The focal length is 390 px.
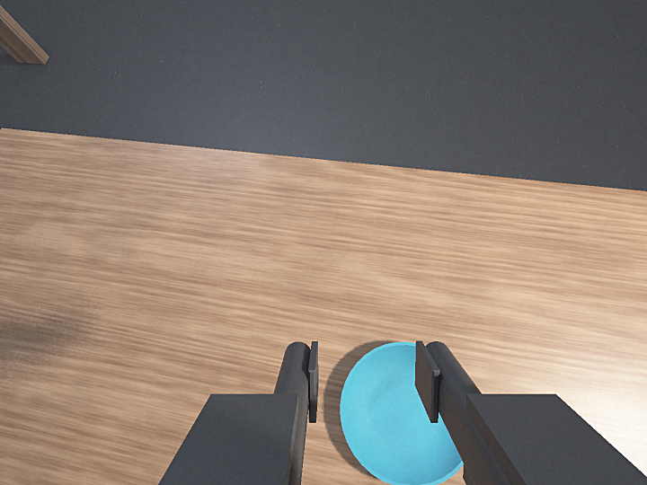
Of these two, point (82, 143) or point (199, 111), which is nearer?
point (82, 143)

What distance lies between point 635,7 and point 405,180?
1.83 meters

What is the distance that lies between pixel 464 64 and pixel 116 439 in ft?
5.49

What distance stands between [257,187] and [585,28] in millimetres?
1750

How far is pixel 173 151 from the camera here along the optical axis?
51.2 centimetres

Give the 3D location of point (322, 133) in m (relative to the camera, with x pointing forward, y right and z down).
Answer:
(1.517, -0.005, -0.424)

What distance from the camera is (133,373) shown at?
412 mm

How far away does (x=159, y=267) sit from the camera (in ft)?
1.49

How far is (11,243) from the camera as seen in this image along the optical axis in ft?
1.60

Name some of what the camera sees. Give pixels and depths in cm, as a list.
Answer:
- bowl [394, 421]: 36.5 cm

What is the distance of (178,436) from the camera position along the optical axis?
15.15 inches

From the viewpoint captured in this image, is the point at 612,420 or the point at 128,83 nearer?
the point at 612,420

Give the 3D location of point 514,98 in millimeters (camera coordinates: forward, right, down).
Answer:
(1477, 723, -546)

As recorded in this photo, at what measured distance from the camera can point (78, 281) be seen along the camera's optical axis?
0.46m

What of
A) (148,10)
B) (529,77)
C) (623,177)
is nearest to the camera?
(623,177)

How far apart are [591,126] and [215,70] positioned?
1.50 metres

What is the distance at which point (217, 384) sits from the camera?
39.8cm

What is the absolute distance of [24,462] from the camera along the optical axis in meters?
0.39
